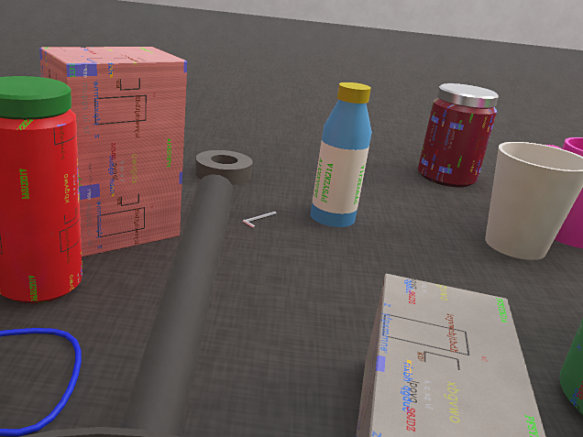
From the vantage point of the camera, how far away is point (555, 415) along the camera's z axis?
1.195 feet

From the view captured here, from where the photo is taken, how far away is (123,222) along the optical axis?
0.471 m

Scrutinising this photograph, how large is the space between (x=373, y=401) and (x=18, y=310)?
0.265 meters

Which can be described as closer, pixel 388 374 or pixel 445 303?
pixel 388 374

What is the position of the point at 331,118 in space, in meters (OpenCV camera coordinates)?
(0.038, -0.096, 0.545)

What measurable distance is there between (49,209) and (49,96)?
7.4cm

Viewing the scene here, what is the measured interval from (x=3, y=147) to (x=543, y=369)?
38.9 cm

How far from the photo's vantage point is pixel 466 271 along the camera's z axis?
0.524 metres

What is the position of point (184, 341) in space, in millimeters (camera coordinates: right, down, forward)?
(-42, 49, 221)

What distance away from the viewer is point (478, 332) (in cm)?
31.1

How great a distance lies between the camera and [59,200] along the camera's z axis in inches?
14.50

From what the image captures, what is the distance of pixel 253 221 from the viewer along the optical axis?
56.4 cm

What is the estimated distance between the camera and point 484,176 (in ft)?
2.560

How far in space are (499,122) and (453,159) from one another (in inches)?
17.11

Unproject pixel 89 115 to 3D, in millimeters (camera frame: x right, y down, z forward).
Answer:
(-152, -77, 415)

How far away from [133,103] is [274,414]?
0.256 meters

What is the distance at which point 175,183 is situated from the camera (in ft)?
1.603

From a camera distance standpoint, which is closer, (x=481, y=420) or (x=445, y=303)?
(x=481, y=420)

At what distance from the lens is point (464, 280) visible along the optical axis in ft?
1.665

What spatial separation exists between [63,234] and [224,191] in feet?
0.461
